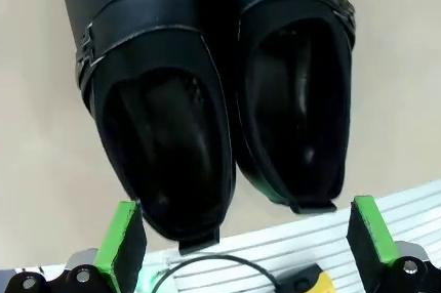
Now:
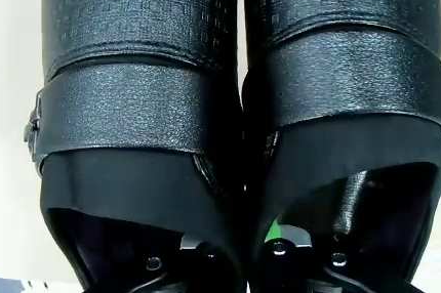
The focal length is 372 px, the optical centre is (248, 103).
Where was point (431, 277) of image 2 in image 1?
[429, 212]
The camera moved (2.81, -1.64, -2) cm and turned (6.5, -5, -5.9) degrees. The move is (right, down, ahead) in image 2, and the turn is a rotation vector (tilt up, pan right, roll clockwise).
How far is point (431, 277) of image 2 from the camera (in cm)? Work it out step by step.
In image 1: (429, 212)
Lens distortion: too large to triangulate
Depth ≈ 53.6 cm
